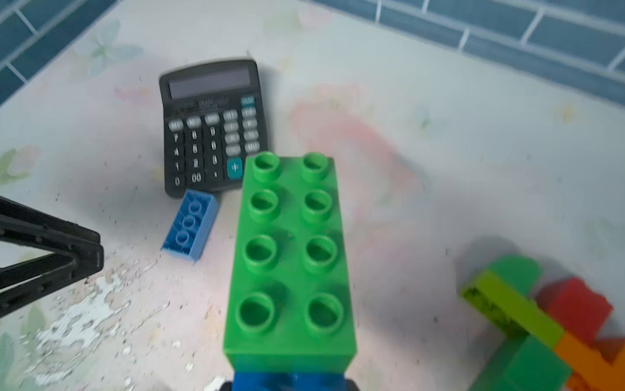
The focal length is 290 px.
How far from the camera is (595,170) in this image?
13.50 inches

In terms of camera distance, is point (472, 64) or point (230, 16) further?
point (230, 16)

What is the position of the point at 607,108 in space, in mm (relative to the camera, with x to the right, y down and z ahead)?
(331, -89, 381)

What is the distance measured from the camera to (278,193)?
94 mm

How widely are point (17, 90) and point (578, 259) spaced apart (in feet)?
2.630

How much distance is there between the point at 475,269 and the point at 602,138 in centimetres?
21.1

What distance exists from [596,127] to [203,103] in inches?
17.58

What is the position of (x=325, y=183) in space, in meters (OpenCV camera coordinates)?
(0.004, -0.003, 0.099)

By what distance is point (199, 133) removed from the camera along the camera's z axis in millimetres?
340

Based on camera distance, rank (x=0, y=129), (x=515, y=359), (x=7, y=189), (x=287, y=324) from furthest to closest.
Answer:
(x=0, y=129) > (x=7, y=189) > (x=515, y=359) > (x=287, y=324)

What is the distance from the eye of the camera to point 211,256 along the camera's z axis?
0.974 feet

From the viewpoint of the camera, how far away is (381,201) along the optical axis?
1.072 ft

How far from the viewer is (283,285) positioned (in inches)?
2.98

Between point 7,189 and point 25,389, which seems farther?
point 7,189

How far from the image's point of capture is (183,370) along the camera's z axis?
245mm

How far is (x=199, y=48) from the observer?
1.469ft

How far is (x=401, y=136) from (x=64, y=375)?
16.81 inches

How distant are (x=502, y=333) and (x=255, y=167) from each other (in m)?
0.278

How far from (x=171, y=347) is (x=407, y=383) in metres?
0.216

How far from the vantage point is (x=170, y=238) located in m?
0.285

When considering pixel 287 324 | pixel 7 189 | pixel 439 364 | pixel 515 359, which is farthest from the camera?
pixel 7 189

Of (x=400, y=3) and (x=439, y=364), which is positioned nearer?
(x=439, y=364)

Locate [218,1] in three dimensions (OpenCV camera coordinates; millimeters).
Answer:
(-160, -296, 499)
